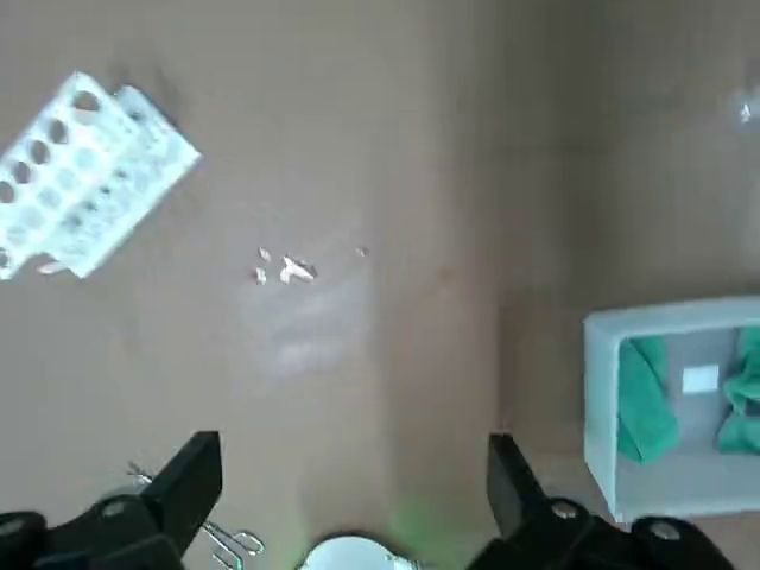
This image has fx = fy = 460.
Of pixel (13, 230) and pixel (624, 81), pixel (13, 230) is higher.
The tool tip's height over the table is sixteen inches.
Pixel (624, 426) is two inches above the table.
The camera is twenty-two inches above the table.
